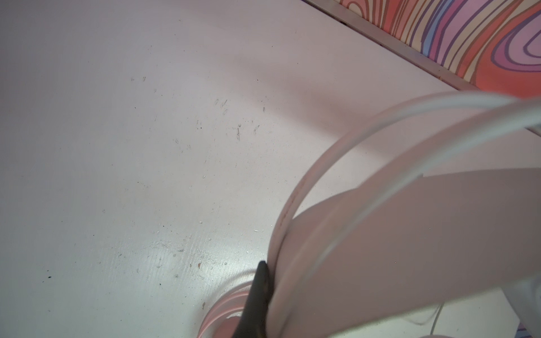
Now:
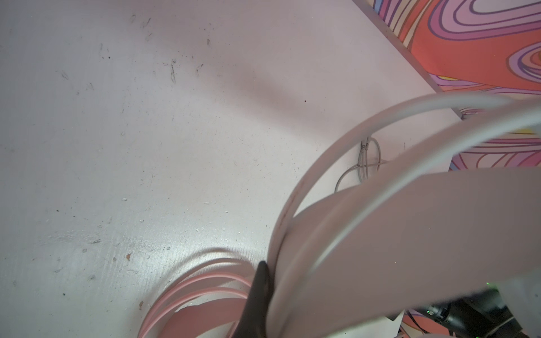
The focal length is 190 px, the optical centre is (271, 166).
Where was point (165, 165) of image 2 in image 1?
[228, 199]
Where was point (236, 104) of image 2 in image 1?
[283, 152]
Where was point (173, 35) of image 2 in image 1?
[240, 108]
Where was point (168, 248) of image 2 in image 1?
[225, 264]
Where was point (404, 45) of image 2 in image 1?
[465, 80]
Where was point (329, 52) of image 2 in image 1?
[370, 101]
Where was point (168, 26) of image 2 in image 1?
[237, 103]
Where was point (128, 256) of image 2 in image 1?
[198, 264]
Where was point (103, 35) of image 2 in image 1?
[199, 115]
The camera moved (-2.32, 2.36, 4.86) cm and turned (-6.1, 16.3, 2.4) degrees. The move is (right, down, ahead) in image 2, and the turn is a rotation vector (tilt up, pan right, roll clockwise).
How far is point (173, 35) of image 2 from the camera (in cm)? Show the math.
Match in image 1: (240, 108)
Lens distortion: small, but non-square pixels can throw off triangulation
Depth ≈ 19.9 cm
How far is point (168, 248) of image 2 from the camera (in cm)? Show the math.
Match in image 1: (225, 264)
Lens distortion: small, but non-square pixels can throw off triangulation
Depth ≈ 23.4 cm
